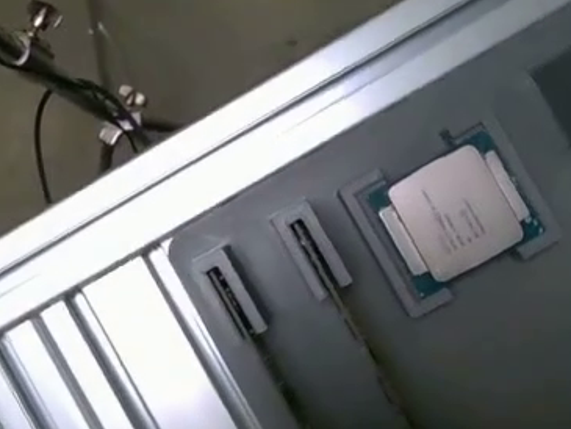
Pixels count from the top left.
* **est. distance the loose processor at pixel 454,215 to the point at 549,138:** 5.1 cm
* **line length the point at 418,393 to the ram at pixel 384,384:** 1.5 cm
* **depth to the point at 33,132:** 109.8 cm
